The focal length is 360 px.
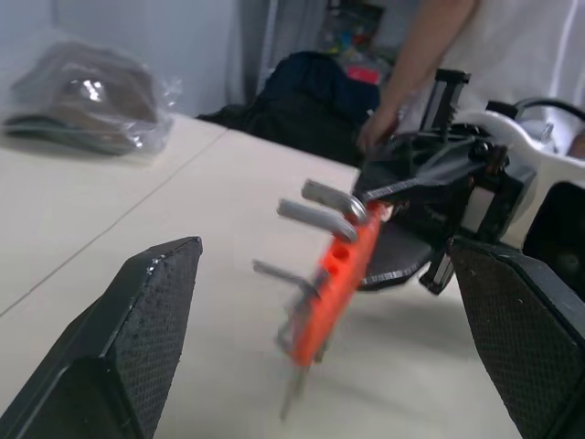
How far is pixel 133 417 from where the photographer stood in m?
0.062

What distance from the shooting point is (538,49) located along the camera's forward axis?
0.680m

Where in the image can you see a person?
(430, 55)

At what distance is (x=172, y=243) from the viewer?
0.089m

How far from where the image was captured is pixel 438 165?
0.445 feet

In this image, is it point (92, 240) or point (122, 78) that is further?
point (122, 78)

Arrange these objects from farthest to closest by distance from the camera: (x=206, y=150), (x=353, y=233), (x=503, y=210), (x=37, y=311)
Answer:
1. (x=206, y=150)
2. (x=37, y=311)
3. (x=503, y=210)
4. (x=353, y=233)

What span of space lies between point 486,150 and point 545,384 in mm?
106

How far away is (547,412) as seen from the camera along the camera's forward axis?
0.062 metres

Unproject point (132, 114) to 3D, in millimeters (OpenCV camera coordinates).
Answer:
(-216, -142, 482)

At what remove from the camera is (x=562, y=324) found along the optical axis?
0.060 metres

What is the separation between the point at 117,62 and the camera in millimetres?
544

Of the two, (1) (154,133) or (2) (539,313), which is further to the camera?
(1) (154,133)

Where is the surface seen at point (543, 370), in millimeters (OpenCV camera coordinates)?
(44, 27, 63)

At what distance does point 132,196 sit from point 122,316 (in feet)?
1.220

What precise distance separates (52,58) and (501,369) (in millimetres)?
579

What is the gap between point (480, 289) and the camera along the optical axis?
86 mm

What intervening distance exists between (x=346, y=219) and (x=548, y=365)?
0.179ft
